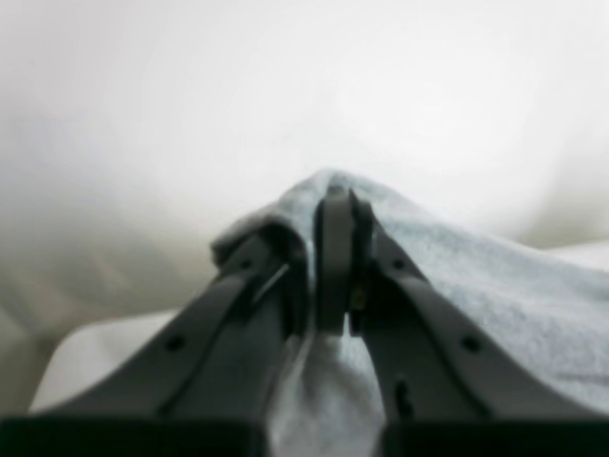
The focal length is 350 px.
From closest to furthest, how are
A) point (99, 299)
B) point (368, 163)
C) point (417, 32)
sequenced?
point (417, 32) → point (368, 163) → point (99, 299)

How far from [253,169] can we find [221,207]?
0.277ft

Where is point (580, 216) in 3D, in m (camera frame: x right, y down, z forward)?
(0.522, -0.022, 0.615)

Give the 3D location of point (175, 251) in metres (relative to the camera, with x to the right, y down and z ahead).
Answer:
(-0.217, 0.040, 0.599)

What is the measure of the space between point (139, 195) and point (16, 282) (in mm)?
294

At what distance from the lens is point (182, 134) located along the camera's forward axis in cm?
48.5

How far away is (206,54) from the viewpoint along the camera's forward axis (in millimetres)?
432

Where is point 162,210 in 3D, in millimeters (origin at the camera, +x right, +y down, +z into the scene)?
(-220, -28, 552)

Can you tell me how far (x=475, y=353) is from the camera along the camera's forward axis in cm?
5.9

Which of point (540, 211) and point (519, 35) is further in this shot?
point (540, 211)

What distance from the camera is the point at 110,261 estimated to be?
602 millimetres

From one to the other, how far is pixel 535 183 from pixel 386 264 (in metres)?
0.61

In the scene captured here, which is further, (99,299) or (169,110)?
(99,299)

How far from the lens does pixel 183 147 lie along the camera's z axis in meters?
0.50

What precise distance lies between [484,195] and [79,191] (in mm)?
641

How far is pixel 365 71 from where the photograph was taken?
454mm

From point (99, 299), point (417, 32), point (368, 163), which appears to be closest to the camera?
point (417, 32)

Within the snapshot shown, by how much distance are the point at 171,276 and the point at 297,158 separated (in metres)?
0.32

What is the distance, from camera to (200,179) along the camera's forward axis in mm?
526

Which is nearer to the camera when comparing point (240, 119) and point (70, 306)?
point (240, 119)

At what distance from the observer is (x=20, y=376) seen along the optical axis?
2.012ft

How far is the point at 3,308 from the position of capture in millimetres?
614

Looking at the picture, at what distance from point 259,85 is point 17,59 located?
28.1cm
